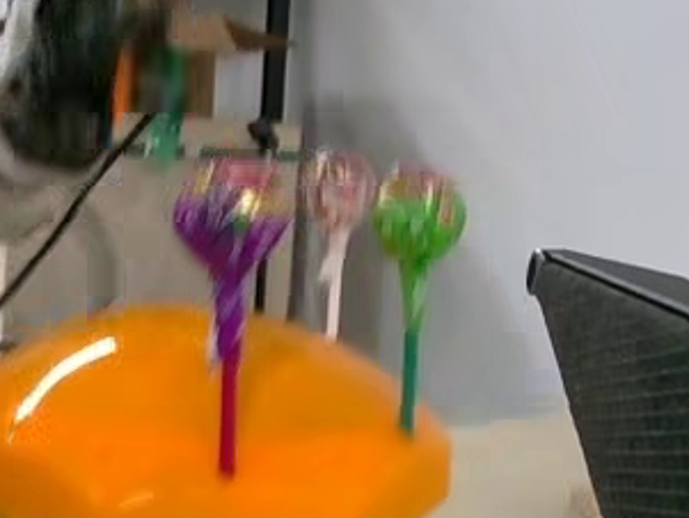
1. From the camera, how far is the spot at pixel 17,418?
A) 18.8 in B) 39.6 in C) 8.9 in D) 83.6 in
C
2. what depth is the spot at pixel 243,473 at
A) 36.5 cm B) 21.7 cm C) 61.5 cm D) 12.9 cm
B
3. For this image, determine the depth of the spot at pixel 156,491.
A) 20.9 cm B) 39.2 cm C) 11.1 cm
A
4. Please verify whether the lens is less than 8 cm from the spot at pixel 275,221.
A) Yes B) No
B
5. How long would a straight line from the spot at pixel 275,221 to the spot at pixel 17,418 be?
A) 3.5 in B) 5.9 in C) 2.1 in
A
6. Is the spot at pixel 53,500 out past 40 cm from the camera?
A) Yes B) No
B
